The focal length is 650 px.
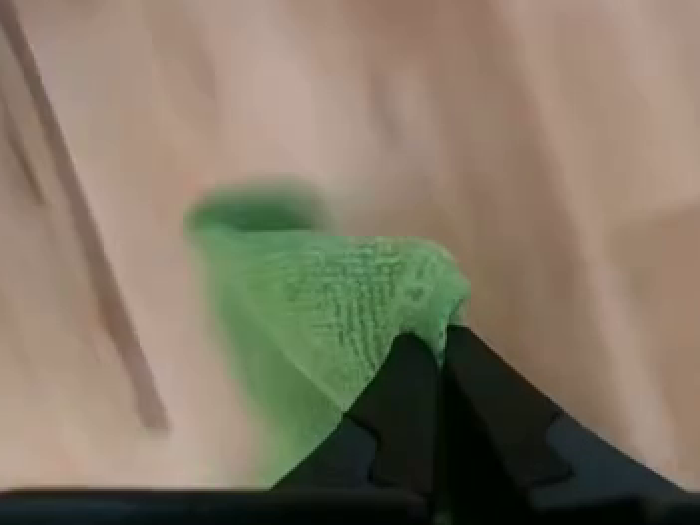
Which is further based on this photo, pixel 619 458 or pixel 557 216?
pixel 557 216

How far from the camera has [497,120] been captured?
0.759 feet

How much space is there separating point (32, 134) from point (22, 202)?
0.027m

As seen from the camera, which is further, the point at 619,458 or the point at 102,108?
the point at 102,108

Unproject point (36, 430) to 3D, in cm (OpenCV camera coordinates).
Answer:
(-12.3, 6.6, 26.0)

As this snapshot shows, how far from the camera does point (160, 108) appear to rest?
0.247 meters

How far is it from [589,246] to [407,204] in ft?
0.221

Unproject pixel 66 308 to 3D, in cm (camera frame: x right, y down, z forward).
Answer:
(-11.0, 1.8, 25.6)

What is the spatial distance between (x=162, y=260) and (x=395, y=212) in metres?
0.091

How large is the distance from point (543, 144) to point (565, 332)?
0.225 feet

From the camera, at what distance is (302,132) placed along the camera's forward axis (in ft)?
0.790

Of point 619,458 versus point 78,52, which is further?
point 78,52

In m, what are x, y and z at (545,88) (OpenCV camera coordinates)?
(0.071, -0.063, 0.228)

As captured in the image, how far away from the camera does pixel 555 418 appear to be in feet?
0.235

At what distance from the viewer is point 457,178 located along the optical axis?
23.4 cm

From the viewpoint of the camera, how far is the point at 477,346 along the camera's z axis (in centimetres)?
9.5

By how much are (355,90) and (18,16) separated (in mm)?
135

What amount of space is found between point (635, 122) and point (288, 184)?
0.128 meters

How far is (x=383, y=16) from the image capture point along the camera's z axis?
0.770 feet

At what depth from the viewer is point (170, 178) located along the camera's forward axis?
24.8cm

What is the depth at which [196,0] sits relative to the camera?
0.243 m
